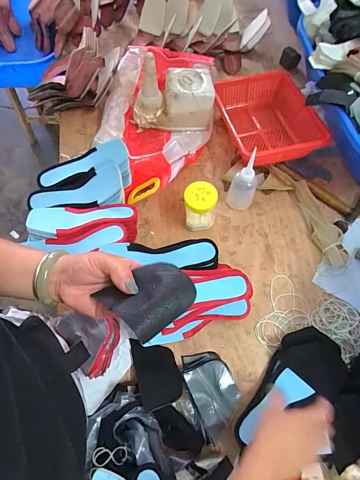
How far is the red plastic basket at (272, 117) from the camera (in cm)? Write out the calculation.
Endpoints: (250, 75), (290, 160)
Actual size: about 25.7 cm
Size in the image = sqrt((290 - 250)^2 + (160 - 75)^2) = 94 px
Focal length: about 280 px
Distance = focal length * actual size / size in the image = 280 * 25.7 / 94 = 76.6 cm
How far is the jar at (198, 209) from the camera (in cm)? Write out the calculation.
Endpoints: (199, 180), (199, 231)
Actual size: about 11.6 cm
Size in the image = 231 - 180 = 51 px
Distance = focal length * actual size / size in the image = 280 * 11.6 / 51 = 63.7 cm
